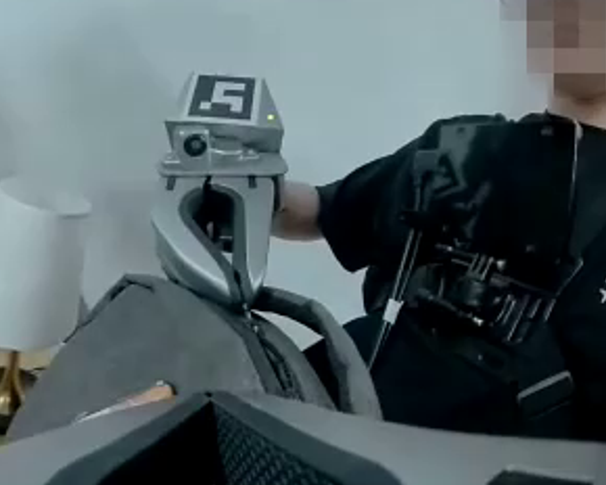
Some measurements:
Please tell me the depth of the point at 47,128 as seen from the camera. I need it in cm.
49.5 cm
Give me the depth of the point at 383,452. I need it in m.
0.071 m
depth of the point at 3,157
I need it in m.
0.472 m
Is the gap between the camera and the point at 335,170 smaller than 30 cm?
no
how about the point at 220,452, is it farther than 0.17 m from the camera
no
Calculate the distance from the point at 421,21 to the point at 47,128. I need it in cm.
88.4 cm
